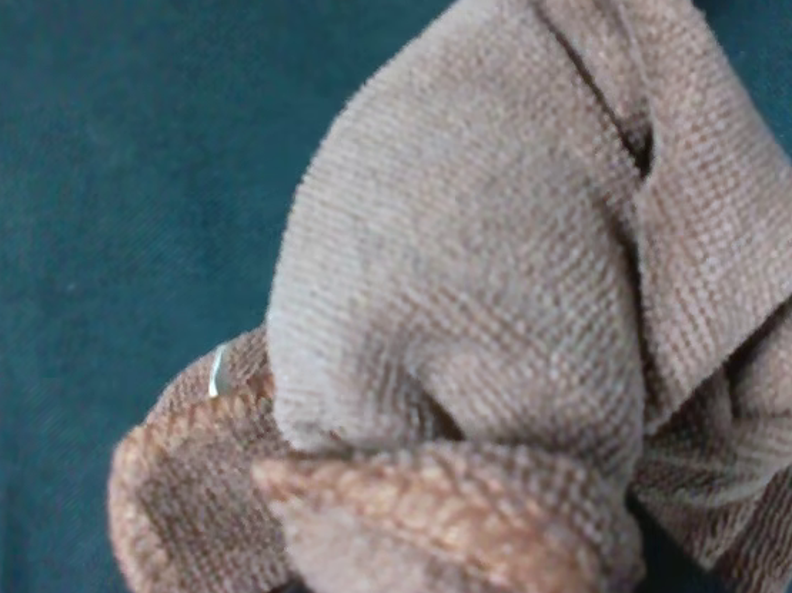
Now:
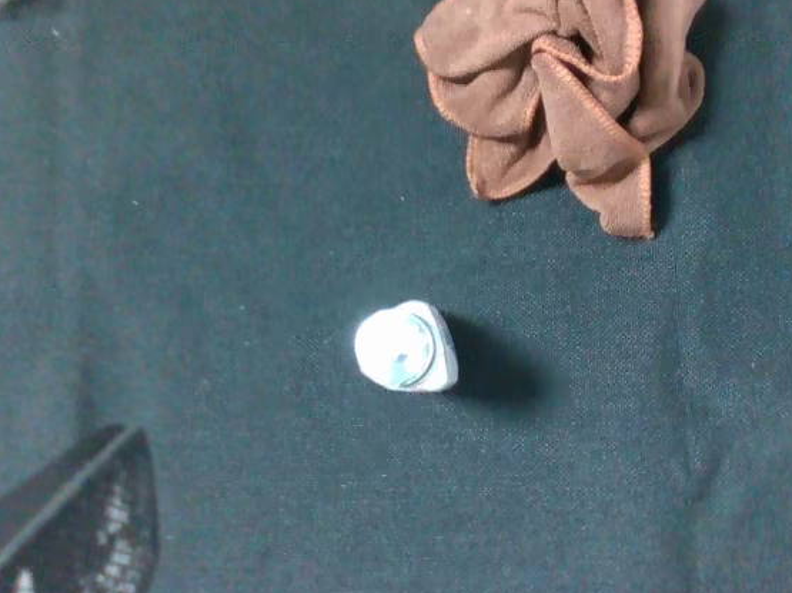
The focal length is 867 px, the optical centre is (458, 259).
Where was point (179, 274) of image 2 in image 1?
[130, 387]
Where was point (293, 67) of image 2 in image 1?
[293, 125]
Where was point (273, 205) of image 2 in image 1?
[257, 313]
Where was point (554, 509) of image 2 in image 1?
out of view
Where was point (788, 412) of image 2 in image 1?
out of view
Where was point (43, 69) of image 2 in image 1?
out of view
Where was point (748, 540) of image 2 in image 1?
out of view
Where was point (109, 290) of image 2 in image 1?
[39, 396]
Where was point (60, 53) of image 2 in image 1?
out of view
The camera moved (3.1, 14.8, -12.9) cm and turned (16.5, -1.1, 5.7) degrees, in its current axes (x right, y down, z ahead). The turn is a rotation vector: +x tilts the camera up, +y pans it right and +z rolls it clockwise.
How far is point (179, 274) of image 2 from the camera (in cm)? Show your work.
In image 1: (130, 387)
Lens distortion: small
With the camera's turn undone = (130, 387) rotated by (-16.5, 1.1, -5.7) degrees = (147, 695)
Parallax in y = 695 - 274 = 421 px
Pixels from centre = 695 - 259 = 436 px
Depth = (focal length * move down - pixels from centre * move ahead) / parallax = (867 * 14.8 - 436 * (-12.9)) / 421 = (12831.6 - (-5624.4)) / 421 = 18456 / 421 = 43.8 cm
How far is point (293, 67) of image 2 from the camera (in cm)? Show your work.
In image 1: (293, 125)
Lens distortion: small
With the camera's turn undone = (293, 125) rotated by (-16.5, 1.1, -5.7) degrees = (310, 392)
Parallax in y = 392 - 67 = 325 px
Pixels from centre = 392 - 259 = 133 px
Depth = (focal length * move down - pixels from centre * move ahead) / parallax = (867 * 14.8 - 133 * (-12.9)) / 325 = (12831.6 - (-1715.7)) / 325 = 14547.3 / 325 = 44.8 cm
